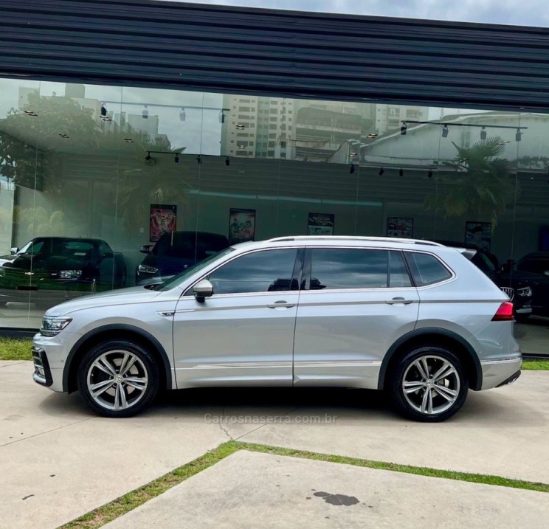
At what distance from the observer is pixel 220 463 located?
4.33 m

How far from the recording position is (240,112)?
9975 mm

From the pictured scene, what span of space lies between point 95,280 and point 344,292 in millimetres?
5641

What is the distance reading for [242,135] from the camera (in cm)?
995

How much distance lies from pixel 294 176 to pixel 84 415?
5703 mm

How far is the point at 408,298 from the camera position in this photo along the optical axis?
223 inches

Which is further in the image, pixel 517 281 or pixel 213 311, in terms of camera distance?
pixel 517 281

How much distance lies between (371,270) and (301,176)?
4.52 meters

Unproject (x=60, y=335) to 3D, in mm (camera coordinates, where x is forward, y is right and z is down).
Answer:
(5474, -1972, 654)

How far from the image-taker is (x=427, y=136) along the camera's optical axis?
1000cm

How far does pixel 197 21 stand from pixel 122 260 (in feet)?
14.0

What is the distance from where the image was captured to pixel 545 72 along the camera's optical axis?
1024cm

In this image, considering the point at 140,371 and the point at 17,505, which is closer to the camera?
the point at 17,505

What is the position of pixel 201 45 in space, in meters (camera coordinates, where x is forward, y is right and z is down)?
(10.11, -1.26, -3.75)

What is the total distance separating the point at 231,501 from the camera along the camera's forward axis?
12.1 feet

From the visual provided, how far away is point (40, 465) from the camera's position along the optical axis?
4272 mm

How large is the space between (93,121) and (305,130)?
11.8 ft

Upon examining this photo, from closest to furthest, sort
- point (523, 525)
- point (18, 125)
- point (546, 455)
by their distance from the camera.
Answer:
point (523, 525) < point (546, 455) < point (18, 125)

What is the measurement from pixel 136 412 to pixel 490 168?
7.30 metres

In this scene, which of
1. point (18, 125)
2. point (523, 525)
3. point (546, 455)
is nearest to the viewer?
point (523, 525)

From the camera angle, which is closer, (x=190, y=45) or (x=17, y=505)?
(x=17, y=505)

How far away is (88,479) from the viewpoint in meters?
4.00

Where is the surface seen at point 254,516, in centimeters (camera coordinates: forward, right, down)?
(350, -12, 148)
